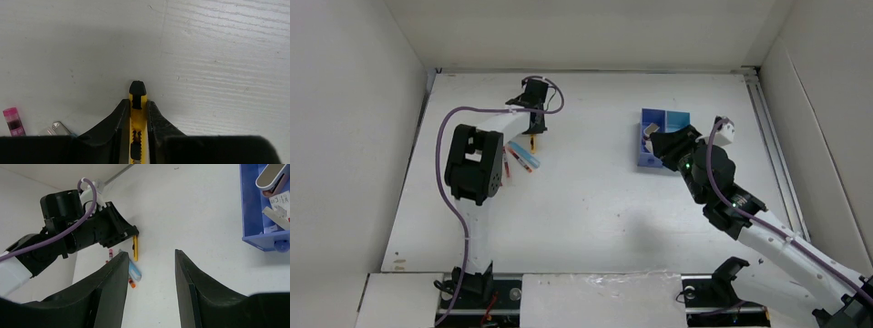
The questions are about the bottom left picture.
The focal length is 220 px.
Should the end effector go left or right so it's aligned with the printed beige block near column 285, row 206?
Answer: right
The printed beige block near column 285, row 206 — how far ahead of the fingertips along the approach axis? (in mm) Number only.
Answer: 141
